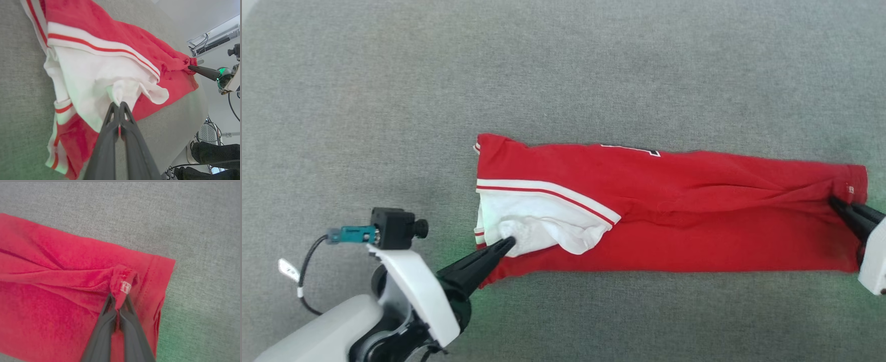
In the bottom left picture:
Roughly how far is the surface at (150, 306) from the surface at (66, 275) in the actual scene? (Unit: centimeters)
Around 7.3 cm, point to point.
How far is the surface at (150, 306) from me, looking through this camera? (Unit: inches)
4.1 in from the camera.
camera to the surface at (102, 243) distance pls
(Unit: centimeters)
Looks like 11.8 cm.
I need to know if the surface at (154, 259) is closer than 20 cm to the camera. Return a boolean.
true
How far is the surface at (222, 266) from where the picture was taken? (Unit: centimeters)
About 12.0 cm.
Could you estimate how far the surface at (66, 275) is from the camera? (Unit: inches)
Roughly 4.2 in from the viewpoint.
